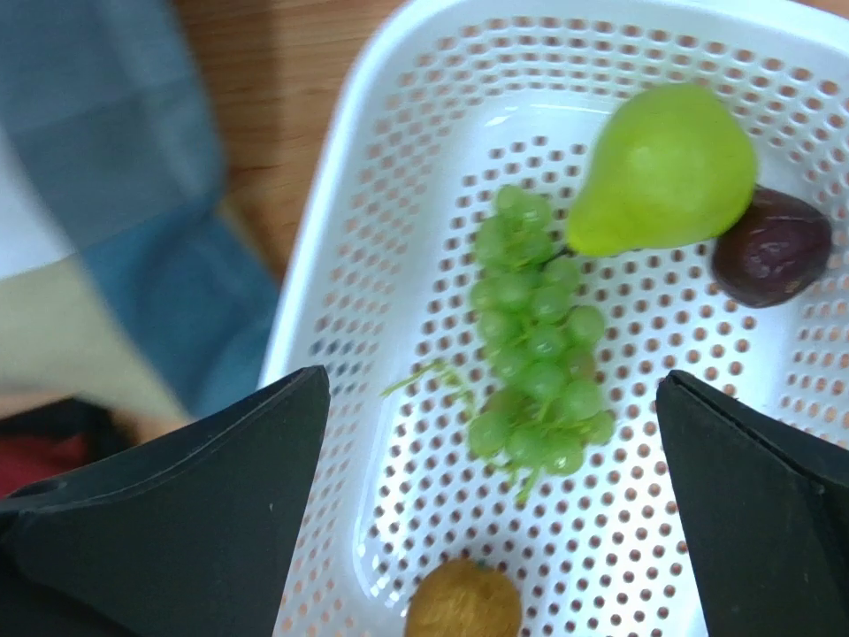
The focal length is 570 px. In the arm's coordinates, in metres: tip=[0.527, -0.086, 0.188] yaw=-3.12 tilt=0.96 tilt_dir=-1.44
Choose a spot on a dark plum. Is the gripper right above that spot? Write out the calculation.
Dark plum: pixel (771, 246)
Where the gripper would land: (532, 370)
Error right in the picture ≈ 0.105 m
Error up in the picture ≈ 0.054 m
Picture right, in the arm's axes = (cos(yaw), sin(yaw)) = (cos(-3.12), sin(-3.12)) = (-1.000, -0.022)
Picture up, in the arm's axes = (-sin(yaw), cos(yaw)) = (0.022, -1.000)
Move = error right × picture right + error up × picture up = 0.105 × (-1.000, -0.022) + 0.054 × (0.022, -1.000) = (-0.104, -0.056) m
New position = tip + move = (0.527, -0.086) + (-0.104, -0.056) = (0.423, -0.142) m
Distance to move = √((-0.104)² + (-0.056)²) = 0.118 m
Lined up (within 0.02 m)? 0.118 ≥ 0.02, so no
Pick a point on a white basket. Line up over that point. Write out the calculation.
White basket: pixel (331, 265)
Where the gripper would land: (532, 370)
Error right in the picture ≈ -0.085 m
Error up in the picture ≈ 0.047 m
Picture right, in the arm's axes = (cos(yaw), sin(yaw)) = (cos(-3.12), sin(-3.12)) = (-1.000, -0.022)
Picture up, in the arm's axes = (-sin(yaw), cos(yaw)) = (0.022, -1.000)
Move = error right × picture right + error up × picture up = -0.085 × (-1.000, -0.022) + 0.047 × (0.022, -1.000) = (0.086, -0.045) m
New position = tip + move = (0.527, -0.086) + (0.086, -0.045) = (0.613, -0.131) m
Distance to move = √(0.086² + (-0.045)²) = 0.097 m
Lined up to begin with (within 0.02 m)? 0.097 ≥ 0.02, so no
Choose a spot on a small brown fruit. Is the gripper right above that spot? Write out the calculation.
Small brown fruit: pixel (463, 604)
Where the gripper would land: (532, 370)
Error right in the picture ≈ -0.033 m
Error up in the picture ≈ -0.111 m
Picture right, in the arm's axes = (cos(yaw), sin(yaw)) = (cos(-3.12), sin(-3.12)) = (-1.000, -0.022)
Picture up, in the arm's axes = (-sin(yaw), cos(yaw)) = (0.022, -1.000)
Move = error right × picture right + error up × picture up = -0.033 × (-1.000, -0.022) + (-0.111) × (0.022, -1.000) = (0.031, 0.112) m
New position = tip + move = (0.527, -0.086) + (0.031, 0.112) = (0.558, 0.026) m
Distance to move = √(0.031² + 0.112²) = 0.116 m
Lined up (within 0.02 m)? 0.116 ≥ 0.02, so no
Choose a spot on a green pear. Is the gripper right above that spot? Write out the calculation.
Green pear: pixel (662, 166)
Where the gripper would land: (532, 370)
Error right in the picture ≈ 0.057 m
Error up in the picture ≈ 0.082 m
Picture right, in the arm's axes = (cos(yaw), sin(yaw)) = (cos(-3.12), sin(-3.12)) = (-1.000, -0.022)
Picture up, in the arm's axes = (-sin(yaw), cos(yaw)) = (0.022, -1.000)
Move = error right × picture right + error up × picture up = 0.057 × (-1.000, -0.022) + 0.082 × (0.022, -1.000) = (-0.055, -0.083) m
New position = tip + move = (0.527, -0.086) + (-0.055, -0.083) = (0.472, -0.169) m
Distance to move = √((-0.055)² + (-0.083)²) = 0.100 m
Lined up (within 0.02 m)? 0.100 ≥ 0.02, so no
